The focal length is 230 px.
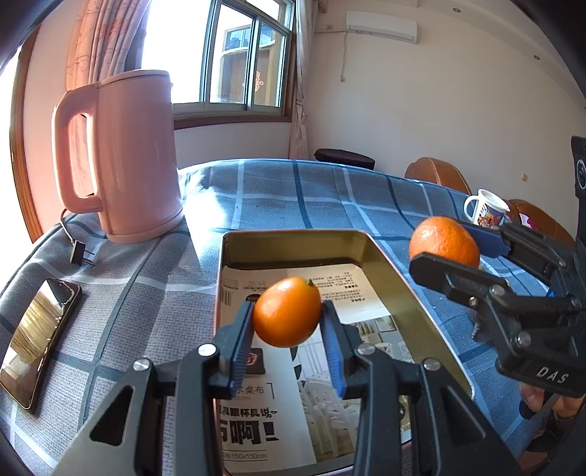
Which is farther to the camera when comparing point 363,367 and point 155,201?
point 155,201

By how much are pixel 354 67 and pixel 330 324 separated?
2.762 metres

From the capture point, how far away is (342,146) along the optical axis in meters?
2.334

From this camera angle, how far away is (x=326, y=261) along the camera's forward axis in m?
0.251

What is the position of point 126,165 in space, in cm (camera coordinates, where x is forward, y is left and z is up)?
(21.2, 19.8, 10.6)

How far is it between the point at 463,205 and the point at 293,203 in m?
0.476

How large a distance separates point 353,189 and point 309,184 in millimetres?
91

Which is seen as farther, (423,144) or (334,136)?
(334,136)

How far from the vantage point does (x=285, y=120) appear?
6.663ft

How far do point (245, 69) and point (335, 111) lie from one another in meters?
1.193

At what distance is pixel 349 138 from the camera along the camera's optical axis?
225.5 cm

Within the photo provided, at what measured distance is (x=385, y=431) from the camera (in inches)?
1.58

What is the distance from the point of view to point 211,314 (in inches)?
7.08

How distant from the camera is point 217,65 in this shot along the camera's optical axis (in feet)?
3.572

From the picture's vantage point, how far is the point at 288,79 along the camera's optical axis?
1.819m

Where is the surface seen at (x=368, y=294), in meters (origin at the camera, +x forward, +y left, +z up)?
(0.215, -0.083, -0.045)

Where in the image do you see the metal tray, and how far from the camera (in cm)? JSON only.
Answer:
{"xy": [414, 311], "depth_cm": 15.3}

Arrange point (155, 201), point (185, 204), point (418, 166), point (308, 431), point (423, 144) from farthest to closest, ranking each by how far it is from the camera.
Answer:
1. point (423, 144)
2. point (418, 166)
3. point (185, 204)
4. point (155, 201)
5. point (308, 431)
